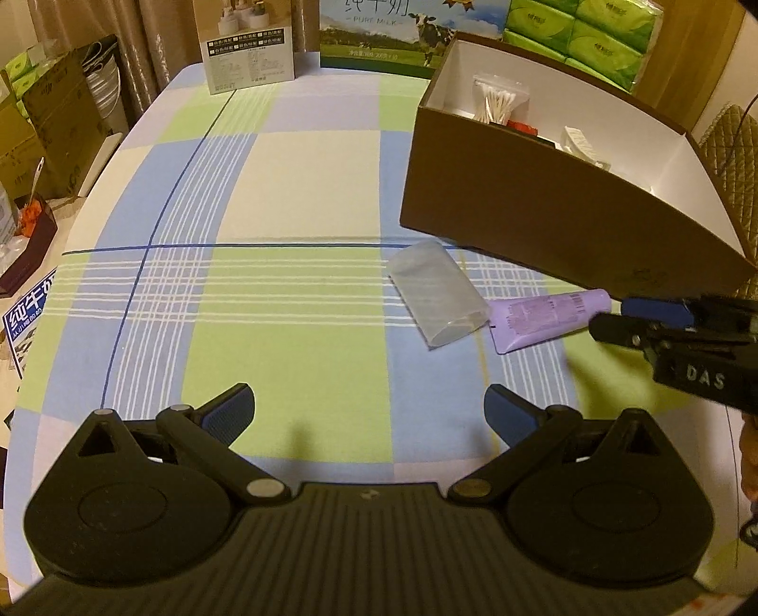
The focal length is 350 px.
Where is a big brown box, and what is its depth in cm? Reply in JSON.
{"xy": [485, 186], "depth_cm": 23.8}
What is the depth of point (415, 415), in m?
0.225
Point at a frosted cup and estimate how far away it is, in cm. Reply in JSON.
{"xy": [446, 306], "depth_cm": 25.1}
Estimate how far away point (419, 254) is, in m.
0.283
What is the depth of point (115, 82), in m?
0.891
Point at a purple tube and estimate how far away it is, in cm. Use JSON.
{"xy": [519, 321], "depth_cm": 25.3}
